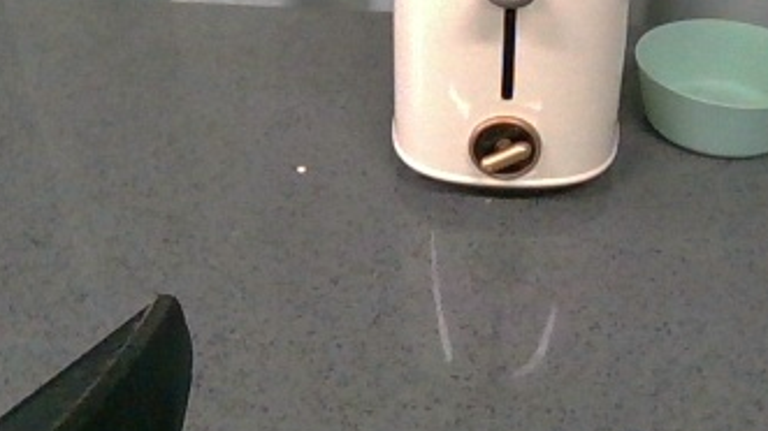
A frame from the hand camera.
For the fingertips to be even with the cream toaster, the arm must advance 36 centimetres.
